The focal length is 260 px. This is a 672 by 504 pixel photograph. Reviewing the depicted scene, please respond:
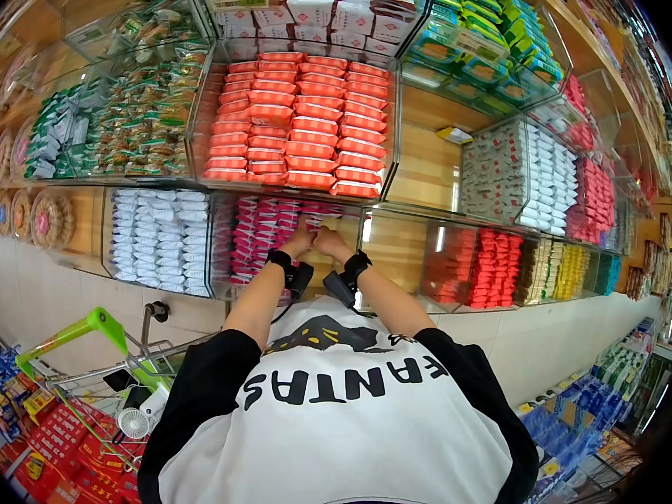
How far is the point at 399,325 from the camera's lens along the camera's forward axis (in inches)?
14.60

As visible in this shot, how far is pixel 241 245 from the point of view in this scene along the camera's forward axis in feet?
2.084

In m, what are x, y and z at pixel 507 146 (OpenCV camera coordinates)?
(0.381, -0.223, 0.437)

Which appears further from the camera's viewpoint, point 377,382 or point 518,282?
point 518,282

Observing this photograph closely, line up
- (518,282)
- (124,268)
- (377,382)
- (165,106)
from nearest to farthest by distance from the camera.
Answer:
(377,382) → (165,106) → (124,268) → (518,282)

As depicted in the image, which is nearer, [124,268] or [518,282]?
[124,268]

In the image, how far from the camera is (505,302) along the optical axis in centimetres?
67.9

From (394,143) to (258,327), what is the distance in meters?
0.326

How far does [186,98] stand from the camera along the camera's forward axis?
283 mm

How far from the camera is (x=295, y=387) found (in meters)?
0.201

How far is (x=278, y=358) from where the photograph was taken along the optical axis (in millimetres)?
242

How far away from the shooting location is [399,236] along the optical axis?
83.6 cm

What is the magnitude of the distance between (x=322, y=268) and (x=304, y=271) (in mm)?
275

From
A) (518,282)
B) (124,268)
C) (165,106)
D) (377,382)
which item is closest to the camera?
(377,382)

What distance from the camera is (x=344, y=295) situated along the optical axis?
0.452 metres

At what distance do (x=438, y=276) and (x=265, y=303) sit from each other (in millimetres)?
528

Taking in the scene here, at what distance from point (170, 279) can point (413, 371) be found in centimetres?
52.1

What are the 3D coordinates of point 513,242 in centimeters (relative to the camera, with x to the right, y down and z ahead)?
(54.8, -2.1, 65.8)

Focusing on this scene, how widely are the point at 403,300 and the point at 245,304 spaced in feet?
0.765

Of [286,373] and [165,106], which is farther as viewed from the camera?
[165,106]

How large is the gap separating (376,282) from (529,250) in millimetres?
742

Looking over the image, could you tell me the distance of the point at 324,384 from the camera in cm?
20.9

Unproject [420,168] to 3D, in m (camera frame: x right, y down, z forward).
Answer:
(0.215, -0.208, 0.602)
